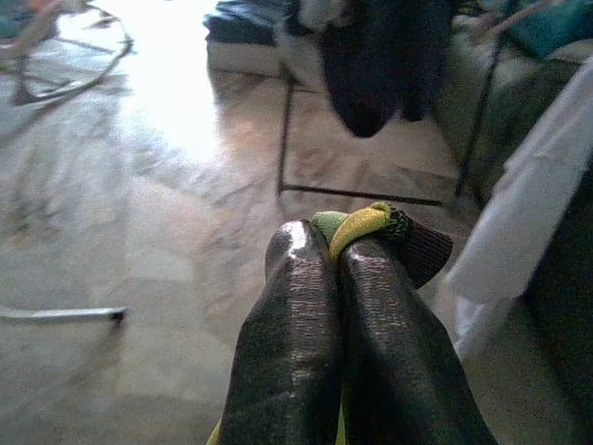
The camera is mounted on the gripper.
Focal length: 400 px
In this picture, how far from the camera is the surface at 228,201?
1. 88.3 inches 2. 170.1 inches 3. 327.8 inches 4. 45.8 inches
4.
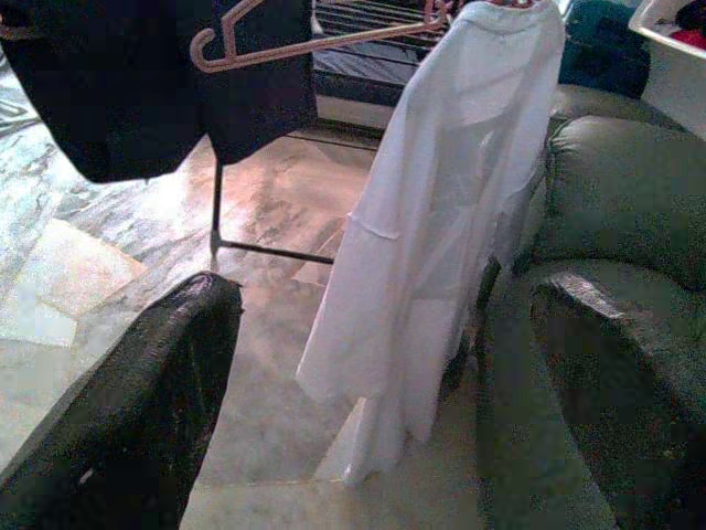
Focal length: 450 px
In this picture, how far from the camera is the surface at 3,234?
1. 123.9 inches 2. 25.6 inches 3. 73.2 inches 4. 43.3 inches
4.
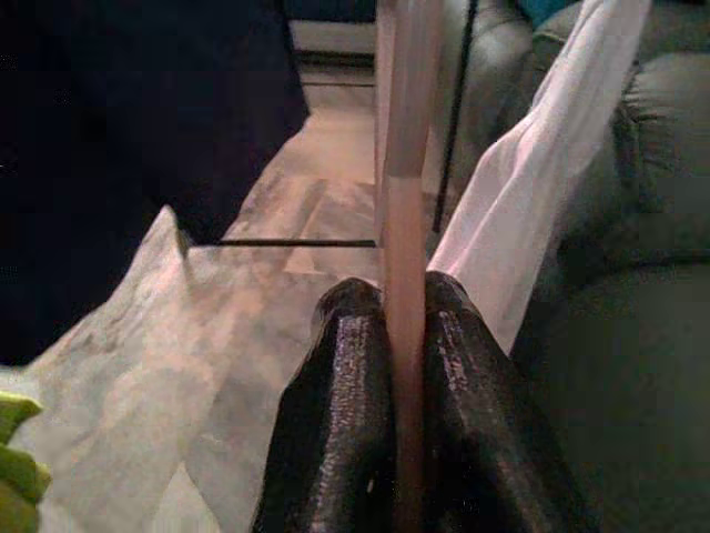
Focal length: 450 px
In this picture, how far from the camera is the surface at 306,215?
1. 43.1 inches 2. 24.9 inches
1.
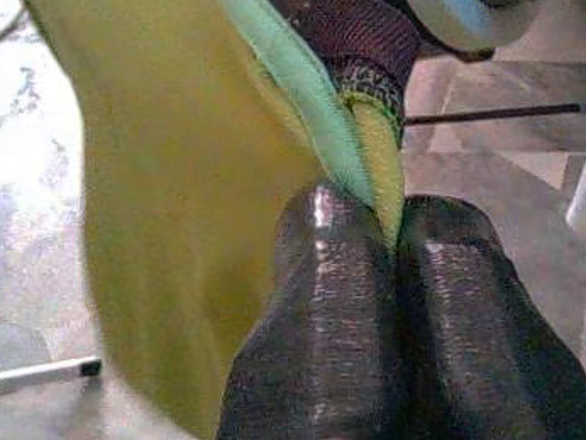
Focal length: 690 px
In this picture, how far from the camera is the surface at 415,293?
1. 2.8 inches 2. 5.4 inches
1.
